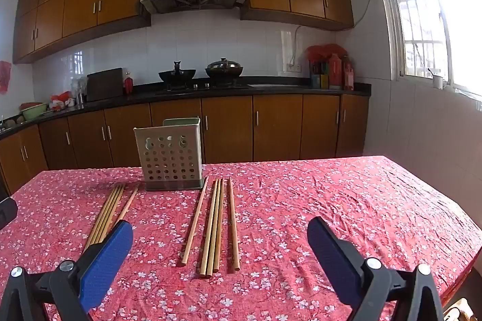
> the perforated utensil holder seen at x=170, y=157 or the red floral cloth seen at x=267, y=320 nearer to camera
the red floral cloth
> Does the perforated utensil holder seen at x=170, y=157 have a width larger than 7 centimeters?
yes
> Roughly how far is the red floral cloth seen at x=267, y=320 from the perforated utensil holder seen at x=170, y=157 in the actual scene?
34.7 centimeters
